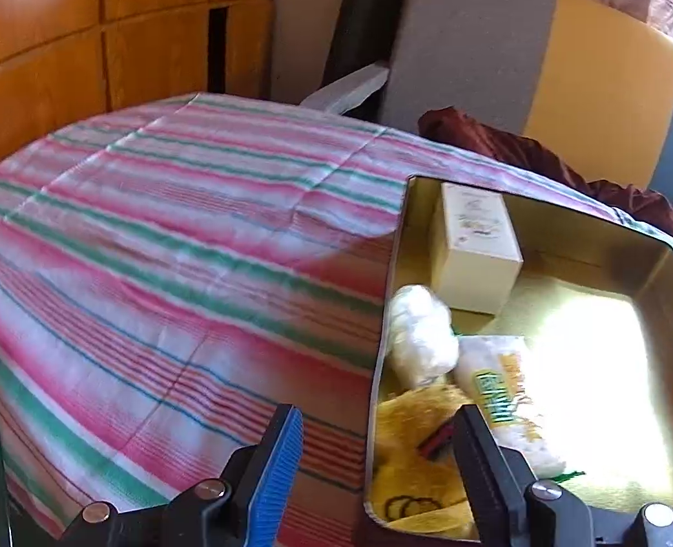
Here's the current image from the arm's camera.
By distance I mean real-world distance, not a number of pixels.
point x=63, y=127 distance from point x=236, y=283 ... 567mm
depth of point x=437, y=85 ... 915mm
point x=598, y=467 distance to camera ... 180mm
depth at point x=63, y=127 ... 553mm
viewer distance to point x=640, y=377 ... 232mm
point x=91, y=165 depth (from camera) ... 437mm
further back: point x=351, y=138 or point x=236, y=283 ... point x=351, y=138
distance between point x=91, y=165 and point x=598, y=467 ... 604mm
